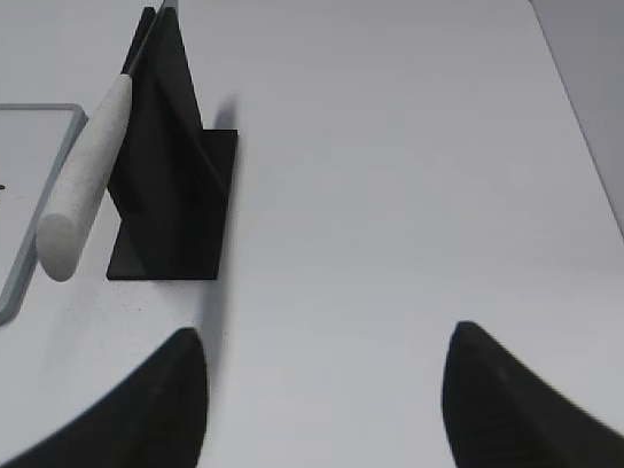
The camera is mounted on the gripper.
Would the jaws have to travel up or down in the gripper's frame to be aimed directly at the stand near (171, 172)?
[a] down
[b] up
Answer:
[a]
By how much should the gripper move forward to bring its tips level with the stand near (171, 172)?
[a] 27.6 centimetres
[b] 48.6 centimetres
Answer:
[a]
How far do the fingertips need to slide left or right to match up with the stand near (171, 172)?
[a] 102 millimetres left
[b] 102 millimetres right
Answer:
[a]
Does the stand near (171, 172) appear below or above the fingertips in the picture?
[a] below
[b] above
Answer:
[b]
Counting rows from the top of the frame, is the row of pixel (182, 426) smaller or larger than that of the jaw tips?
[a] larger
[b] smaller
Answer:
[a]
